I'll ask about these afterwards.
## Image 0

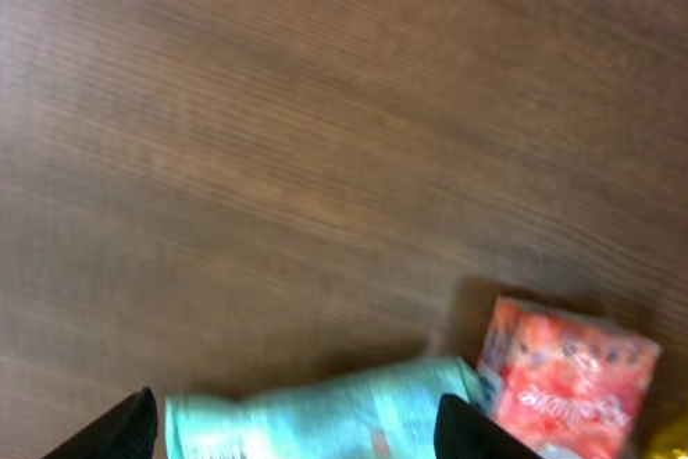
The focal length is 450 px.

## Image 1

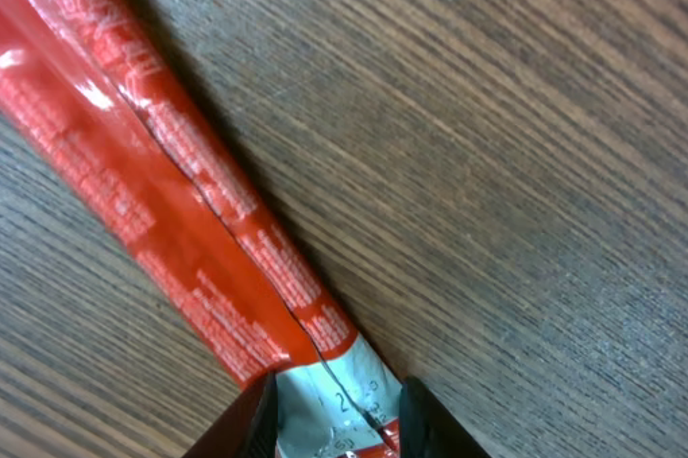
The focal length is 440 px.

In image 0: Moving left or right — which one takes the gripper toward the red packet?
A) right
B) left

A

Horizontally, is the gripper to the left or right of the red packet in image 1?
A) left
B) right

B

